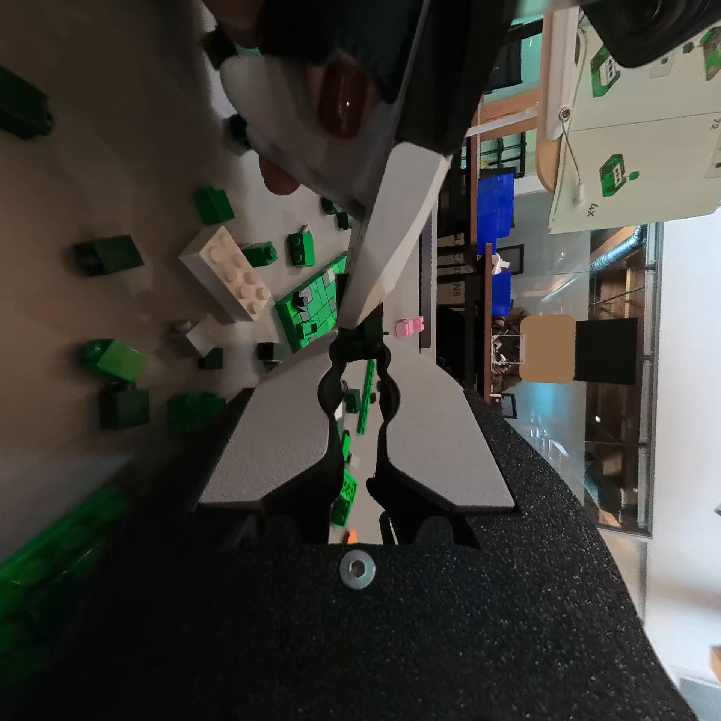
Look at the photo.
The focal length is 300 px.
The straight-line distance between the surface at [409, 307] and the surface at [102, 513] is 14.7 inches.
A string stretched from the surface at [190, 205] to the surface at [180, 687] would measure 4.7 inches.
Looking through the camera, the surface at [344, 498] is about 8.1 inches away.
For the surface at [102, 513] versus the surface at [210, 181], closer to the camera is the surface at [102, 513].
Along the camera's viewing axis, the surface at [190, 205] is 4.0 inches out.
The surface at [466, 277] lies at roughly 64.4 inches from the camera.
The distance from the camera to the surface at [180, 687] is 1.5 inches.
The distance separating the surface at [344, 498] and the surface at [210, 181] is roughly 7.5 inches.
